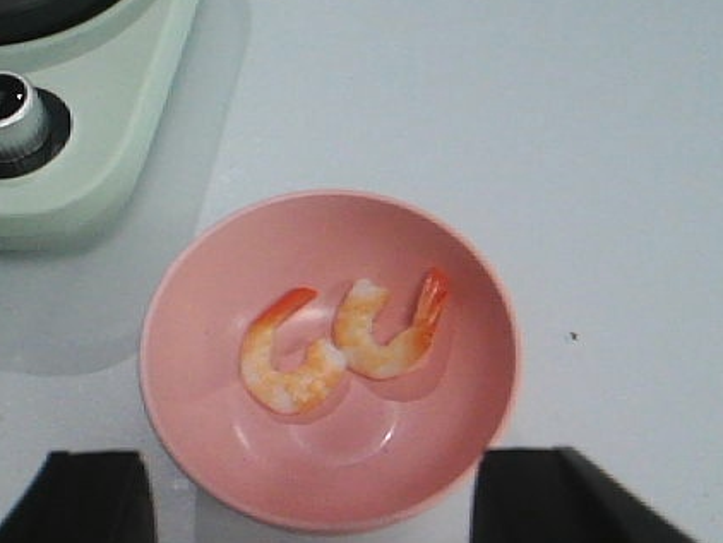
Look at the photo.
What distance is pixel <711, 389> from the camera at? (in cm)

35.6 centimeters

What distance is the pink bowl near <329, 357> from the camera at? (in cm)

34.2 centimeters

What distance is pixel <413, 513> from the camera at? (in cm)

27.3 centimeters

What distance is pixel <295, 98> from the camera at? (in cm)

44.1 centimeters

